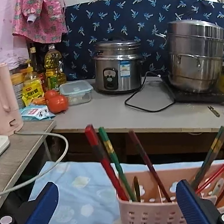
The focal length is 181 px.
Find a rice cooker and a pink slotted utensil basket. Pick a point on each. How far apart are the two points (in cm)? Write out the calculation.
Rice cooker: pixel (117, 66), depth ~ 79.6 cm
Pink slotted utensil basket: pixel (157, 221), depth ~ 23.7 cm
Offset across the image ~ 44.1 cm
Depth offset = 79.6 - 23.7 = 55.9 cm
Distance = sqrt(offset across the image**2 + depth offset**2) = sqrt(44.1**2 + 55.9**2) = 71.2 cm
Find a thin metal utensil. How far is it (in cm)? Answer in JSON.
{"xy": [136, 186], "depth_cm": 27.4}
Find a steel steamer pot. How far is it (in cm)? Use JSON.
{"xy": [196, 57], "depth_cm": 64.6}
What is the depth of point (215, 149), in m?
0.24
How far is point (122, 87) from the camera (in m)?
0.85
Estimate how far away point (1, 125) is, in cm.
52.2
